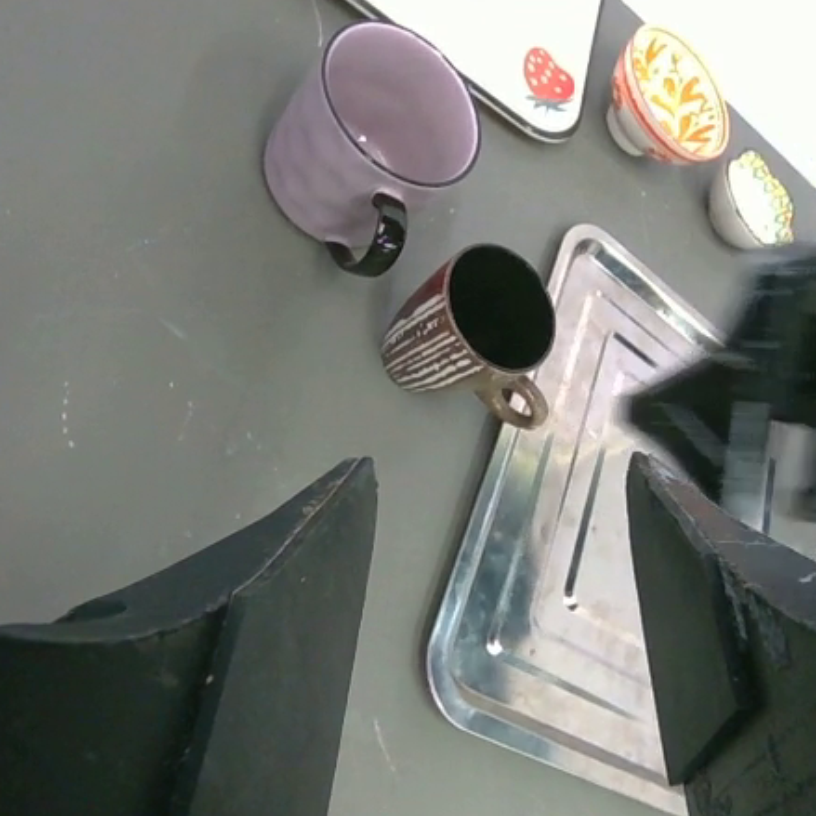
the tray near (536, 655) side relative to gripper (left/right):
right
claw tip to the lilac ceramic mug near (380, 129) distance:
32.2 cm
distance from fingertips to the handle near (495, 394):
23.5 cm
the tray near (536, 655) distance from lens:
41.5 cm
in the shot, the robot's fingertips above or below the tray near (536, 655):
above
